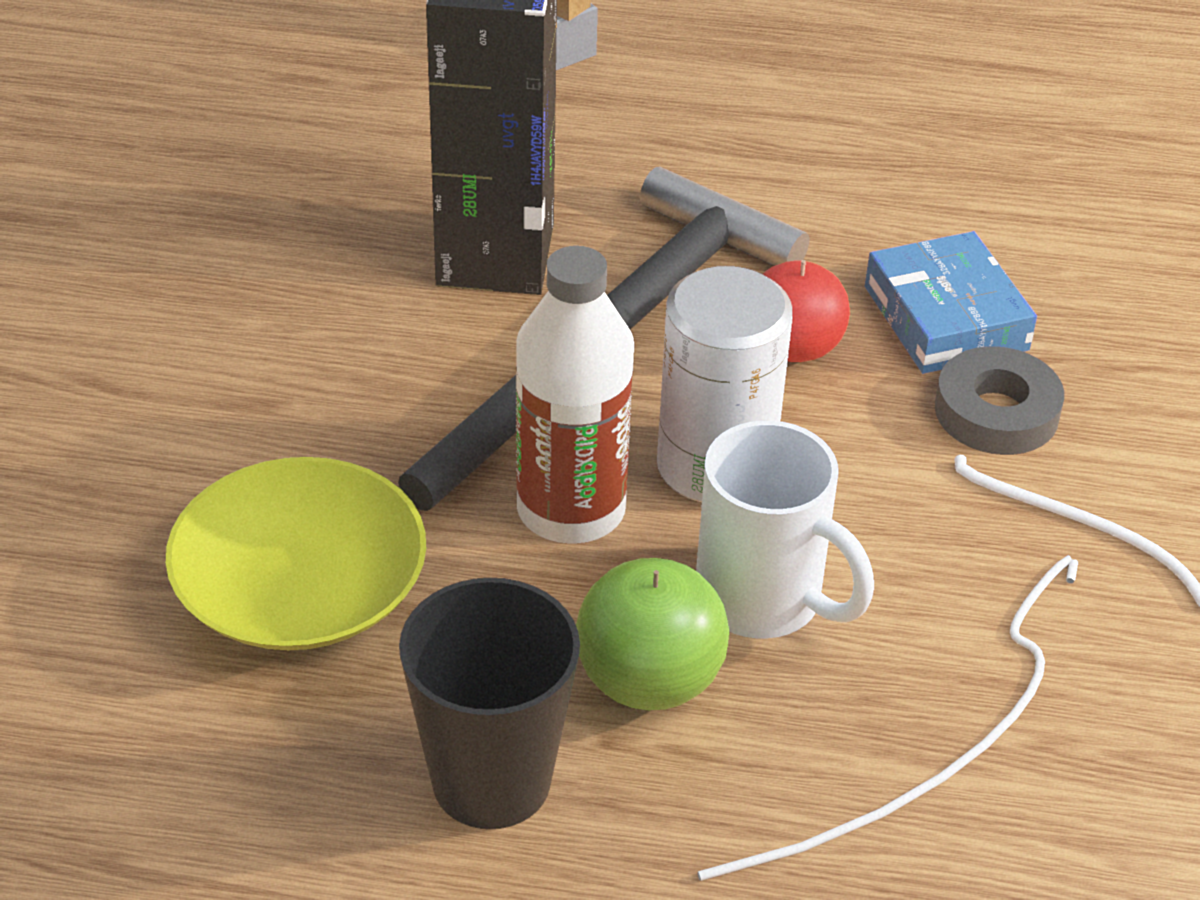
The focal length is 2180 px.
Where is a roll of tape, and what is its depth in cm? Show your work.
Location: (991, 419)
Edge pixels: (938, 387), (1060, 414)
Apparent size = sqrt((1060 - 938)^2 + (414 - 387)^2) = 125 px
True size: about 7.0 cm
Distance = focal length * true size / apparent size = 2180 * 7.0 / 125 = 122.1 cm
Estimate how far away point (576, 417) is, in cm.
111.5
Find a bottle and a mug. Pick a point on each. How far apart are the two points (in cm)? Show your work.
Bottle: pixel (573, 404), depth: about 110.8 cm
Mug: pixel (774, 544), depth: about 108.5 cm
Gap across the image: about 12.3 cm
Depth gap = 110.8 - 108.5 = 2.3 cm
Straight-line distance = sqrt(gap across the image^2 + depth gap^2) = sqrt(12.3^2 + 2.3^2) = 12.5 cm
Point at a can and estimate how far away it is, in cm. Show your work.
Location: (718, 366)
Edge pixels: (662, 380), (783, 388)
Apparent size = sqrt((783 - 662)^2 + (388 - 380)^2) = 121 px
True size: about 6.4 cm
Distance = focal length * true size / apparent size = 2180 * 6.4 / 121 = 115.3 cm
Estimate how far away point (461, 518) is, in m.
1.191
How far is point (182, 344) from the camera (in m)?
1.288
